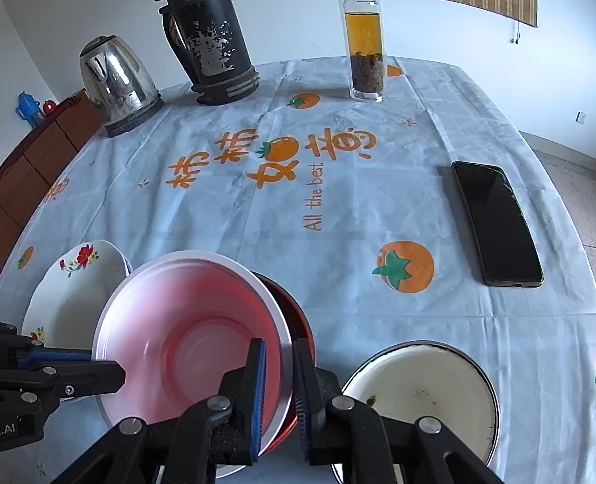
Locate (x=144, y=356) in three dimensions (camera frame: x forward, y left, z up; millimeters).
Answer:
(149, 95, -70)

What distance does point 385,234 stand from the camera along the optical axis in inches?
10.18

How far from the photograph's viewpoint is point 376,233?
26.0 centimetres

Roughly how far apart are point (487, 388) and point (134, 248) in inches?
14.16

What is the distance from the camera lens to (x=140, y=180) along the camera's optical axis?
384 mm

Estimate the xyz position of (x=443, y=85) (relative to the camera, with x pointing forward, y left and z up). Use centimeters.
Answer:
(45.3, -29.1, 31.7)

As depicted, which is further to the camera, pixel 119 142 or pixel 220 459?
pixel 119 142

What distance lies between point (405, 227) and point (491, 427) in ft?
0.625

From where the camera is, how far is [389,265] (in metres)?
0.238

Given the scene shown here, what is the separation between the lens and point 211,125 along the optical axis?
0.442 metres

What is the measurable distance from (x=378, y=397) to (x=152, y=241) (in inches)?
11.04

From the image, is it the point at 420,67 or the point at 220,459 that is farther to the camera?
the point at 420,67

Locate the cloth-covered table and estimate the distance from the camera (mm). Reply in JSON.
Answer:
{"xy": [365, 279], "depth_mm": 233}

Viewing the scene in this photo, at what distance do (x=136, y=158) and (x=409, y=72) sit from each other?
0.568 metres

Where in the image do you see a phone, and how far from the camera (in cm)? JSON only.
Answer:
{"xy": [498, 223], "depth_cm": 24.1}

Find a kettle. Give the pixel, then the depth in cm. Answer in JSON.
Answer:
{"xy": [119, 83], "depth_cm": 46.8}

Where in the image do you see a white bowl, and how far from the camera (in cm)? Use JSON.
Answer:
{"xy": [426, 395], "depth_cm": 17.0}

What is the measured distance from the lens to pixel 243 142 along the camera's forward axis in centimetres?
38.8

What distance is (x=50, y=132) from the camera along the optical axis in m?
1.440

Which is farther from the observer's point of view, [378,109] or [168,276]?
[378,109]

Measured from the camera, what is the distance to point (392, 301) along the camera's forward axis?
218 mm
